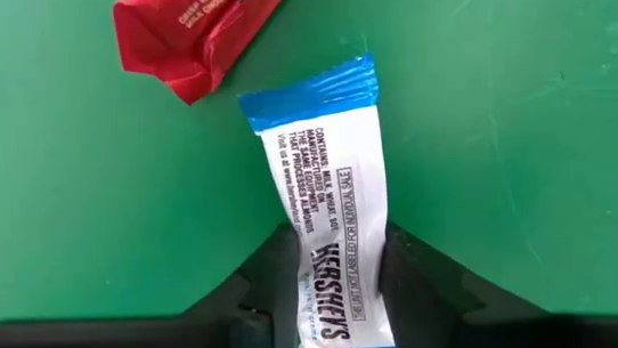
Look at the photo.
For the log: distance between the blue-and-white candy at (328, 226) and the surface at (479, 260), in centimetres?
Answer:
approx. 4.7 centimetres
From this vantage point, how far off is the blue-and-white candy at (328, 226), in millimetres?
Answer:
approx. 92 millimetres
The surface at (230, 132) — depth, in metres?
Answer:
approx. 0.101 metres
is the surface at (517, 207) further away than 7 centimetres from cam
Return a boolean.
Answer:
true
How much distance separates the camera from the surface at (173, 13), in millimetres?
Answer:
approx. 75 millimetres
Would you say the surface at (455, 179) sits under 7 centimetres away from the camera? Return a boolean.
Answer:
false
